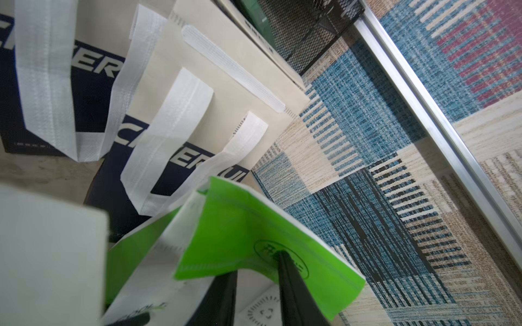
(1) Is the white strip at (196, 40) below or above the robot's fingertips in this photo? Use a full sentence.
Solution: The white strip at (196, 40) appears above the robot's fingertips in the photo.
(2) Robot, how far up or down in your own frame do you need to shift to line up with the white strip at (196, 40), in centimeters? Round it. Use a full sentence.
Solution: In the wrist view, the vertical jog that puts the tool tip in line with the white strip at (196, 40) is 10 centimetres up.
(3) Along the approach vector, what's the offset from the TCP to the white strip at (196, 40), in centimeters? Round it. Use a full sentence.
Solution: Only counting the approach direction, the white strip at (196, 40) is forward of the fingertip plane by 8 centimetres.
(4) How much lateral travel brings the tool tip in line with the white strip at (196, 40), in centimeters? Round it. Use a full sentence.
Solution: The left/right displacement of the white strip at (196, 40) relative to the tool tip is 4 centimetres to the left.
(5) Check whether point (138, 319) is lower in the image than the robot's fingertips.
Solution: Yes.
